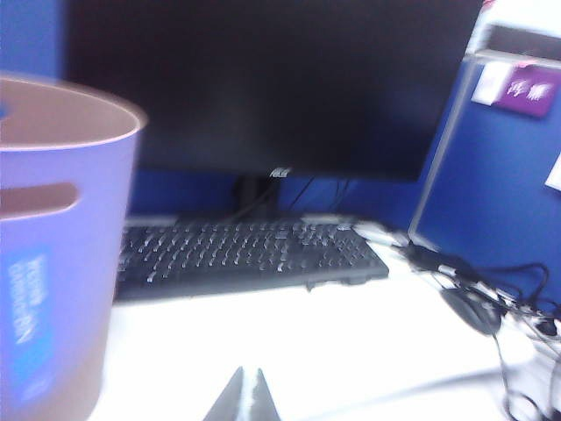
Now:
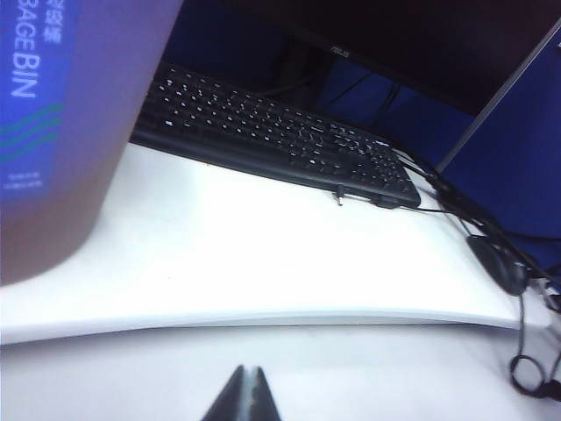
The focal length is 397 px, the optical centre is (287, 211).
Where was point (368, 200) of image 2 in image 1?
[339, 281]
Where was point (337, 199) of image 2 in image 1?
[309, 291]
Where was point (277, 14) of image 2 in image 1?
[218, 165]
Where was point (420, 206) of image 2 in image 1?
[389, 274]
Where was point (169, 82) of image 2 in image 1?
[145, 242]
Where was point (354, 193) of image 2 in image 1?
[324, 280]
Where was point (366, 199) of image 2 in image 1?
[337, 281]
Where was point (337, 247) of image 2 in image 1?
[313, 343]
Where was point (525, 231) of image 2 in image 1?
[503, 264]
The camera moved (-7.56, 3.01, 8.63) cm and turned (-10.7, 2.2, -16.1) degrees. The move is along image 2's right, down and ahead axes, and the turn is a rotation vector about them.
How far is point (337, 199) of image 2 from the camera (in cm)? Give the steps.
In image 1: (309, 291)
Lens distortion: small
Corrected for the turn = (309, 291) rotated by (10.7, -2.2, 16.1) degrees = (281, 217)
Parallax in x = 281 − 337 = -56 px
Pixels from centre = 281 − 287 = -6 px
Depth = (focal length × move right − pixels from centre × move ahead) / parallax = (397 × (-7.56) − (-6) × 8.63) / (-56) = (-3001.32 − (-51.78)) / (-56) = -2949.54 / (-56) = 52.7 cm
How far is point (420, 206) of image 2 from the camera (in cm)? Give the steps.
In image 1: (389, 274)
Lens distortion: small
Corrected for the turn = (389, 274) rotated by (10.7, -2.2, 16.1) degrees = (361, 223)
Parallax in x = 361 − 420 = -59 px
Pixels from centre = 361 − 287 = 74 px
Depth = (focal length × move right − pixels from centre × move ahead) / parallax = (397 × (-7.56) − 74 × 8.63) / (-59) = (-3001.32 − 638.62) / (-59) = -3639.94 / (-59) = 61.7 cm
